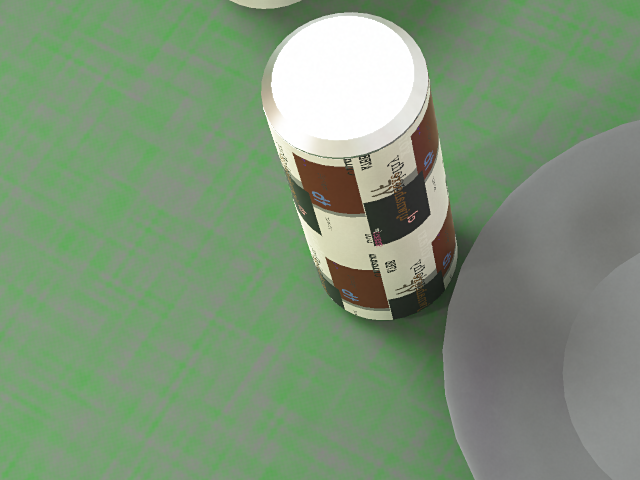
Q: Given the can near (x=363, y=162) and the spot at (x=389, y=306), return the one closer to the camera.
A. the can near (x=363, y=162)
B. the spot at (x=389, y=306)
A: A
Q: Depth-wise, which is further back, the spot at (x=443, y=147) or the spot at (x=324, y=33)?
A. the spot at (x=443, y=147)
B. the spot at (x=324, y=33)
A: A
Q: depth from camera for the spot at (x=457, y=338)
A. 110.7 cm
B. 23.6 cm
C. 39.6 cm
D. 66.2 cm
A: D
